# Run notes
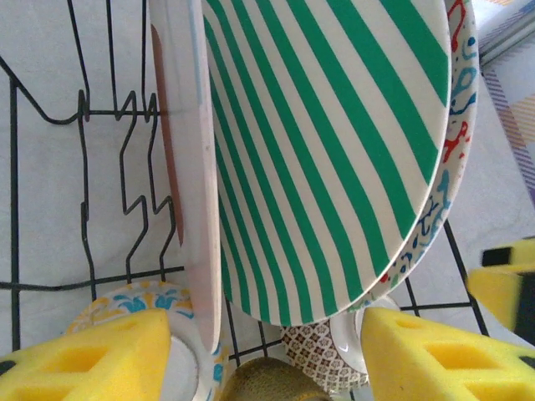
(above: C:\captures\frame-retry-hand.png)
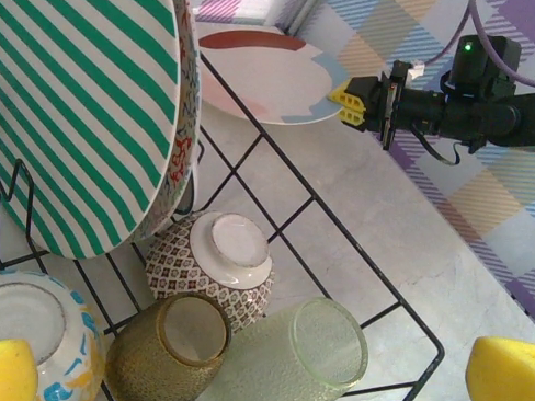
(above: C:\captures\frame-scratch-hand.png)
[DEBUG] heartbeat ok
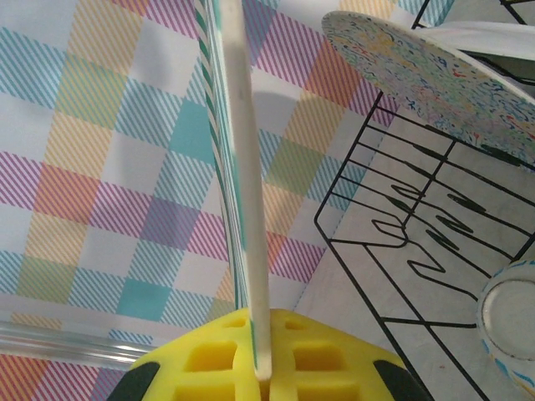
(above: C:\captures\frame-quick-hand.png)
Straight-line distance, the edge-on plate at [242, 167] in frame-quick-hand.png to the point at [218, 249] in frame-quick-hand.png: 0.593m.
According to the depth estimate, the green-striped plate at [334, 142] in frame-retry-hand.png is 0.161m from the camera.
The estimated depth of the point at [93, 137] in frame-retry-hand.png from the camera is 0.300m.
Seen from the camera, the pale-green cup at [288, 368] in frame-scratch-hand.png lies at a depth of 0.252m.
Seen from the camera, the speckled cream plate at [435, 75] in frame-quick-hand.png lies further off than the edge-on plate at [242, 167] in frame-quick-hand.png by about 0.189m.
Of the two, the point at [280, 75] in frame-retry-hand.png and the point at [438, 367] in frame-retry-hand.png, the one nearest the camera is the point at [438, 367] in frame-retry-hand.png.
